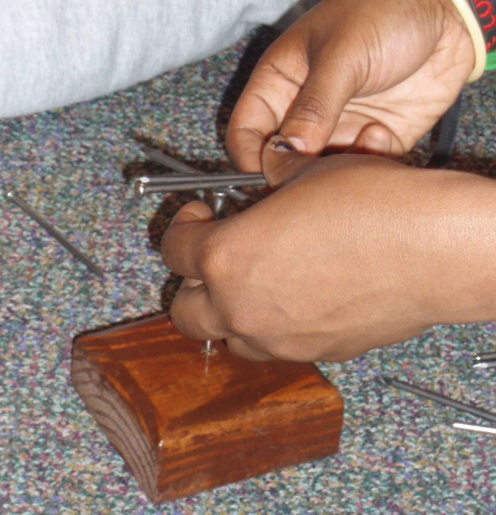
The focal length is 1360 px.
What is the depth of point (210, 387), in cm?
52.1
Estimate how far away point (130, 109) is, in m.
0.699
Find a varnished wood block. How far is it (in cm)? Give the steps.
Position in the image: (200, 407)
Opposite edges: (74, 379), (338, 438)
Size in pixels = sqrt((338 - 74)^2 + (438 - 379)^2) = 271 px
True size: about 10.3 cm
Distance from the camera = focal length * true size / size in pixels = 1360 * 10.3 / 271 = 51.7 cm
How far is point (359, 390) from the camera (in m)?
0.560
